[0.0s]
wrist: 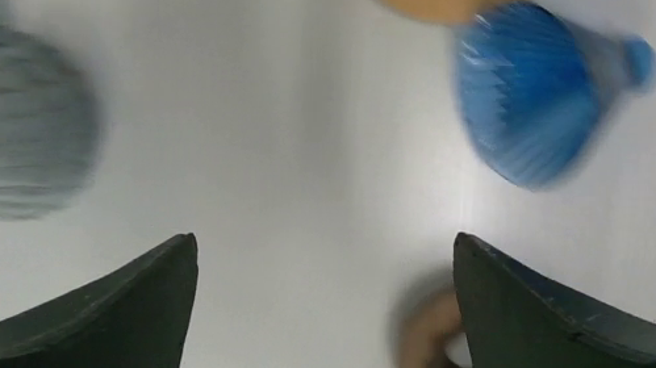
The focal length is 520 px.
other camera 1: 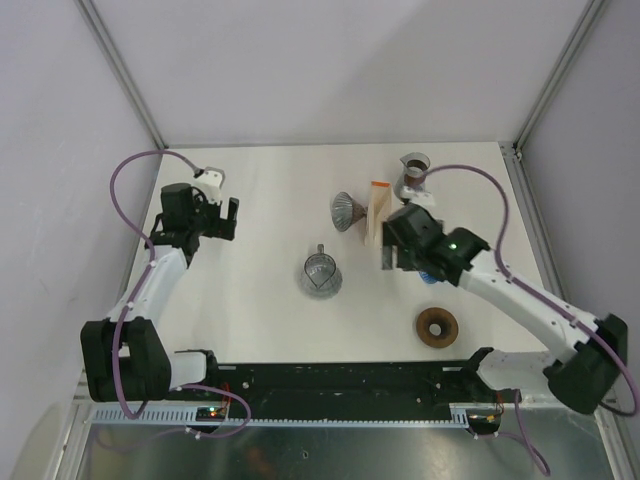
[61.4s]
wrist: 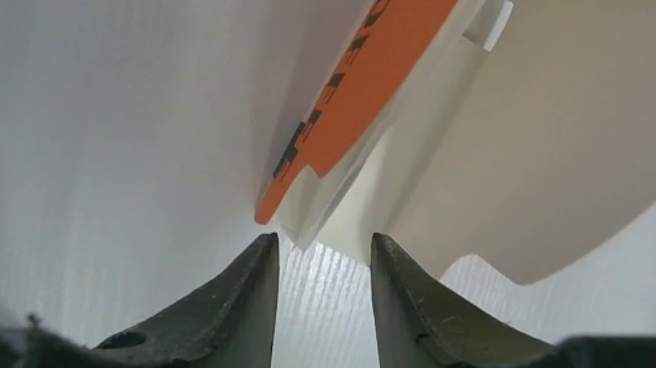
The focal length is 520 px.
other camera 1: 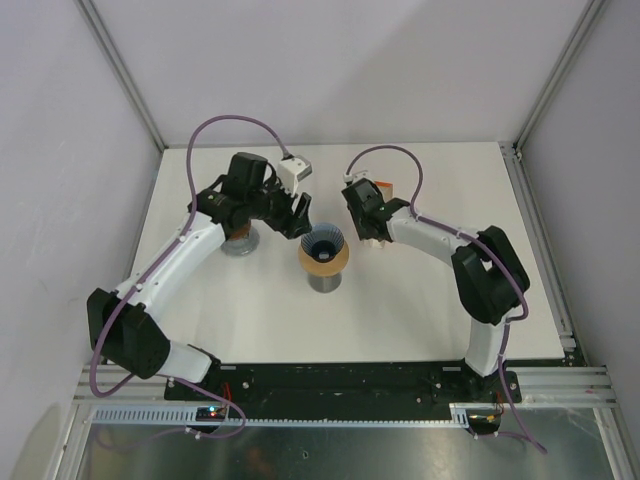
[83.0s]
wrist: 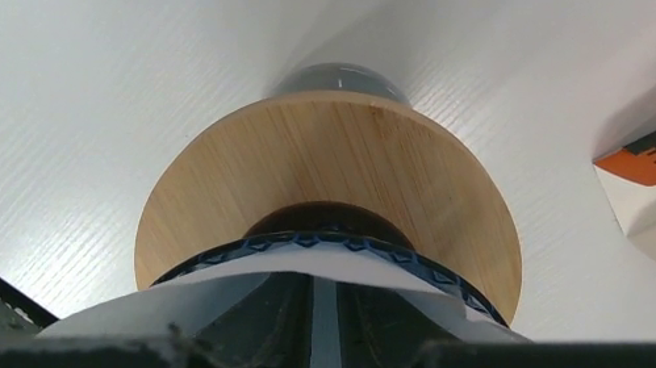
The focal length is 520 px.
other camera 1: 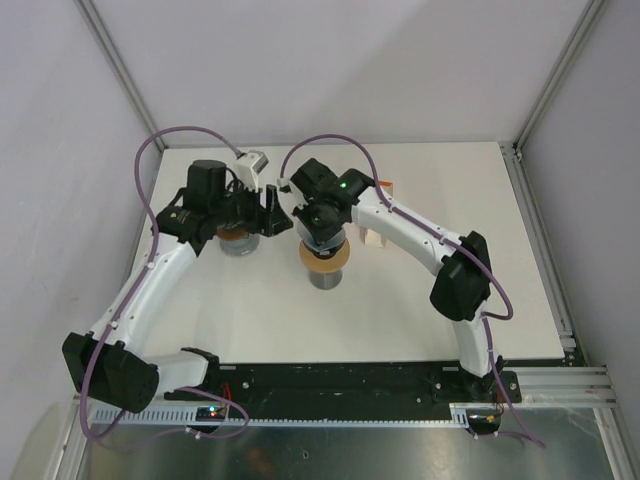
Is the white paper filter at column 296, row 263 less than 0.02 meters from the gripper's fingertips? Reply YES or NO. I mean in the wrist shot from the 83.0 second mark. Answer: NO
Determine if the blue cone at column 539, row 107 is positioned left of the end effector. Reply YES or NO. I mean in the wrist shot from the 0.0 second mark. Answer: NO
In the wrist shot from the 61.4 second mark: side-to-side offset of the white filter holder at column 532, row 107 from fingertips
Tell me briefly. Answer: Approximately 0.064 meters right.
